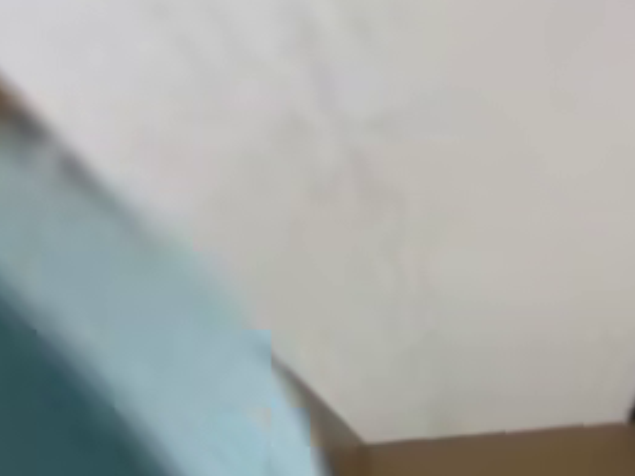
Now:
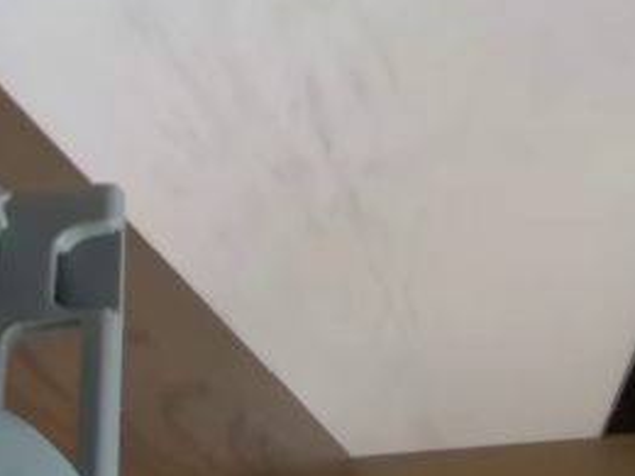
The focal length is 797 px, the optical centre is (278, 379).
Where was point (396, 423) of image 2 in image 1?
[411, 408]
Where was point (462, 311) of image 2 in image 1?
[480, 288]
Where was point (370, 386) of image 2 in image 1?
[382, 370]
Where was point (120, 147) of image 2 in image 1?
[95, 106]
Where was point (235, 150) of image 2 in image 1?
[224, 107]
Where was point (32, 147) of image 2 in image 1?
out of view
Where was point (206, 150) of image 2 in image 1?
[191, 107]
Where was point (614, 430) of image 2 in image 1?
out of view
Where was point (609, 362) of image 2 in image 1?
out of view
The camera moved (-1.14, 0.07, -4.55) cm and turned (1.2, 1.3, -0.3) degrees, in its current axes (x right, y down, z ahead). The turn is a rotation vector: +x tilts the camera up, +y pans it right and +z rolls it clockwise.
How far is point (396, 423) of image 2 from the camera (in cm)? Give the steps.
Same point in image 1: (411, 408)
Lens distortion: small
With the camera's turn undone = (411, 408) rotated by (-1.2, -1.3, 0.3) degrees = (392, 425)
Disparity in x = 392 - 396 = -4 px, too small to triangulate
Depth by eye ≈ 103.9 cm
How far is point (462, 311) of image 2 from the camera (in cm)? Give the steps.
Same point in image 1: (480, 288)
Lens distortion: small
With the camera's turn undone = (480, 288) rotated by (-1.2, -1.3, 0.3) degrees = (461, 306)
Disparity in y = 306 - 311 = -5 px, too small to triangulate
Depth by eye ≈ 67.8 cm
